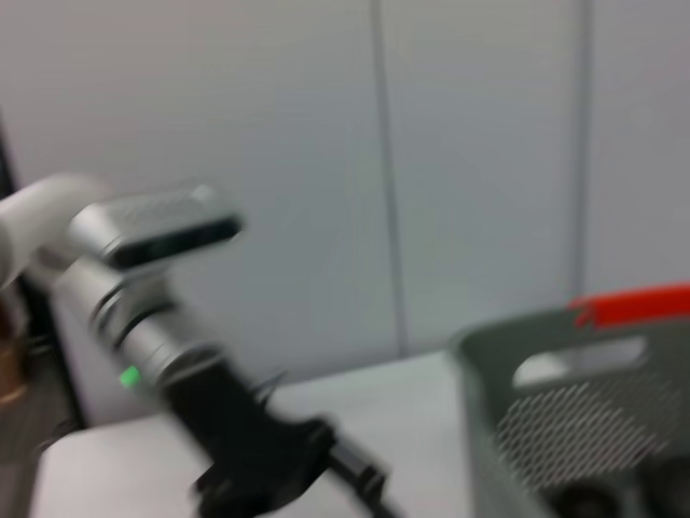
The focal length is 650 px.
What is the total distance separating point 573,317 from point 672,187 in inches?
12.89

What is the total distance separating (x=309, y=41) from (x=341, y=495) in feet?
1.405

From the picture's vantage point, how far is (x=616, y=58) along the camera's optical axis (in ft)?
2.276

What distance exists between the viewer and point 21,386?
212.7cm

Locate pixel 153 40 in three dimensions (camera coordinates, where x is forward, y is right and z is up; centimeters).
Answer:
(61.5, -18.4, 20.8)

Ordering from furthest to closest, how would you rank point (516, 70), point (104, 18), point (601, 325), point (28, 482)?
1. point (28, 482)
2. point (516, 70)
3. point (104, 18)
4. point (601, 325)

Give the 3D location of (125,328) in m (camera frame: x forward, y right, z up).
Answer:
(0.423, -0.145, -0.042)

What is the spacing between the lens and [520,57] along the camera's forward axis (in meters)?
0.699

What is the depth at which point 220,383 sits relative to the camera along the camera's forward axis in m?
0.416

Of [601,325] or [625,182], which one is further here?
[625,182]

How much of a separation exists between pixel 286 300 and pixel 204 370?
33.5 centimetres

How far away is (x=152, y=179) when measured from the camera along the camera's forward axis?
66.7cm

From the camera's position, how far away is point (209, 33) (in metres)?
0.623

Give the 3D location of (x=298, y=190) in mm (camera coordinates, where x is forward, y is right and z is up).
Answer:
(702, -57, 78)

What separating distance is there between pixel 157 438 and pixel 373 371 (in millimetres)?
248

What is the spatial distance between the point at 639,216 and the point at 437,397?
0.299m

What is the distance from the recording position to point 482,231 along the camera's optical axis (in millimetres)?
770

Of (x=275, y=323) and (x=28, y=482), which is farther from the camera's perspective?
(x=28, y=482)

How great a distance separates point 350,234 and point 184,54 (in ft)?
0.833

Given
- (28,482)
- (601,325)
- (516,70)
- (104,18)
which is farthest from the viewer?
(28,482)

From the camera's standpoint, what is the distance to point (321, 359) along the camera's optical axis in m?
0.791

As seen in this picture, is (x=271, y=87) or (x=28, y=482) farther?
(x=28, y=482)

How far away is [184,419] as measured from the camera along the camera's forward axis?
406 millimetres
